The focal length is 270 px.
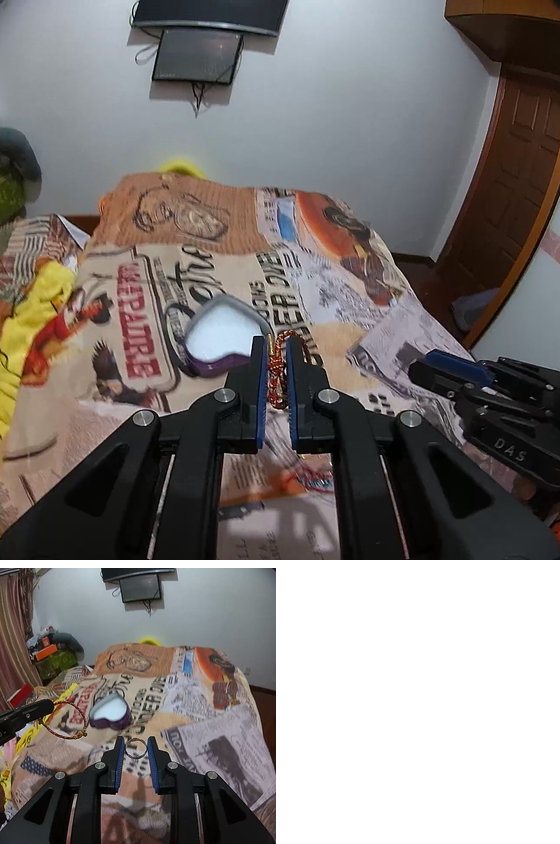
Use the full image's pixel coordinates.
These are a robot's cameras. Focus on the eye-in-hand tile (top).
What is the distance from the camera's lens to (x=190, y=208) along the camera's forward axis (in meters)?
0.58

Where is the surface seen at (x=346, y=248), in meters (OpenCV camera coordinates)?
(0.174, -0.083, 0.686)

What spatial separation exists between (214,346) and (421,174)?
191.6 cm

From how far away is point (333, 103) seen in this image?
120.7 cm

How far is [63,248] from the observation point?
659mm

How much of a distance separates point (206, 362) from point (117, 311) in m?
0.14

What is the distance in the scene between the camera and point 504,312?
916 millimetres

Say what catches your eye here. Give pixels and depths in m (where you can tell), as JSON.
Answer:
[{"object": "wooden door", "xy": [514, 171]}, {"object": "open purple heart-shaped jewelry box", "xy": [219, 334], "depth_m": 0.287}]

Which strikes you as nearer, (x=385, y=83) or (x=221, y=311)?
(x=221, y=311)

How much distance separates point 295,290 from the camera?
421 millimetres

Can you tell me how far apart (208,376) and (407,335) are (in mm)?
314

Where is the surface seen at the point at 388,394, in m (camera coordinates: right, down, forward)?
(0.120, 0.126, 0.257)

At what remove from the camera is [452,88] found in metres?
1.21

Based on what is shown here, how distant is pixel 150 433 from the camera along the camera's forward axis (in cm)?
5.8

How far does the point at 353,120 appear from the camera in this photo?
4.233 ft

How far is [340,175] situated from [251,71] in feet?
2.66

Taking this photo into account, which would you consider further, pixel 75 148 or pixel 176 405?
pixel 75 148

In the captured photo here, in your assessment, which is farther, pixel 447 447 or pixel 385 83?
pixel 385 83
